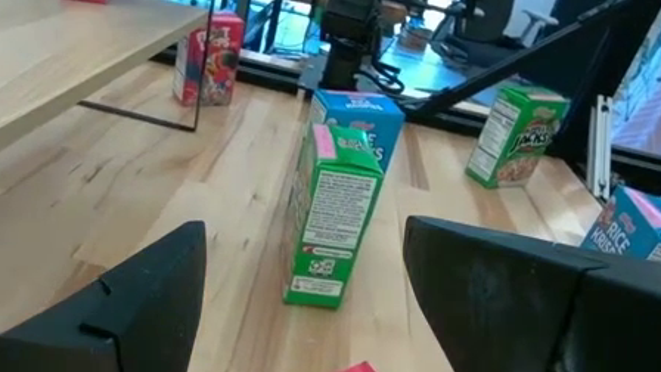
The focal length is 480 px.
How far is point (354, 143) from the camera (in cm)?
33.8
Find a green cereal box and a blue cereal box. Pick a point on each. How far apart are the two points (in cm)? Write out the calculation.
Green cereal box: at (338, 173), depth ≈ 30.5 cm
Blue cereal box: at (365, 111), depth ≈ 40.7 cm
Gap in the image plane ≈ 6.3 cm
Depth gap = 40.7 − 30.5 = 10.2 cm
Total distance = √(gap in the image plane² + depth gap²) = √(6.3² + 10.2²) = 12.0 cm
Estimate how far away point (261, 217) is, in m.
0.45
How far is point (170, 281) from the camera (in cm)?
7.8
